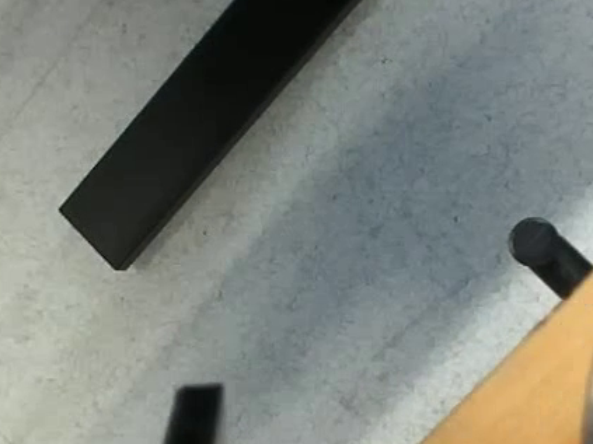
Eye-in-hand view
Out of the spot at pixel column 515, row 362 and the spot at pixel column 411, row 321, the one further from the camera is the spot at pixel column 411, row 321.
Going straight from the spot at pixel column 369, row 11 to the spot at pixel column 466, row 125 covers 11 cm.
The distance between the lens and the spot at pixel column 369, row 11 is 76 cm.
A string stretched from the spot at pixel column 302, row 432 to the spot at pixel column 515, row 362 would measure 59 cm.
